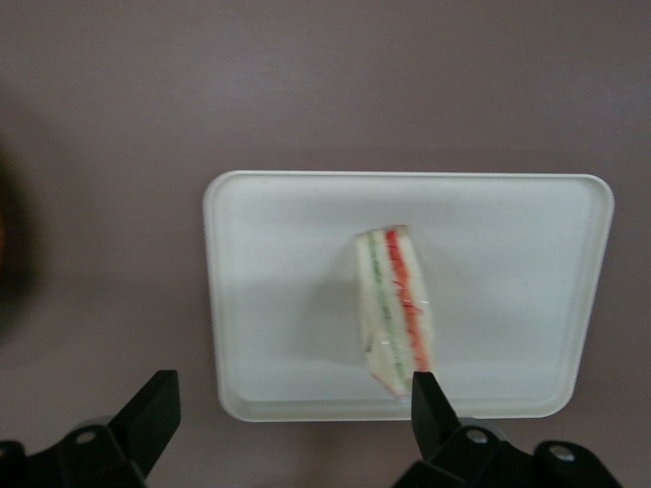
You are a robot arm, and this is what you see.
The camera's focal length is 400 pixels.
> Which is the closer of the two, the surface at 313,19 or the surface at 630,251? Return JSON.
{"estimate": "surface at 313,19"}
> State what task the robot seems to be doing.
Picking or placing food
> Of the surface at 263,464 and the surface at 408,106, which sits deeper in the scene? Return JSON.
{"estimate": "surface at 263,464"}
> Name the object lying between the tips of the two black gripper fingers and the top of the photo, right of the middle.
It is a wedge-shaped sandwich with red and green filling layers.
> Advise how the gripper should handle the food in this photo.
Grip it gently across its narrow sides so that it doesn't get squashed.
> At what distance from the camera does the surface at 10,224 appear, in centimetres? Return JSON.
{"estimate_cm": 36.4}
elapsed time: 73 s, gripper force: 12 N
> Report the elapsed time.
The elapsed time is 73 s.
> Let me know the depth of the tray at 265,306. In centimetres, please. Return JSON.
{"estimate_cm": 39.5}
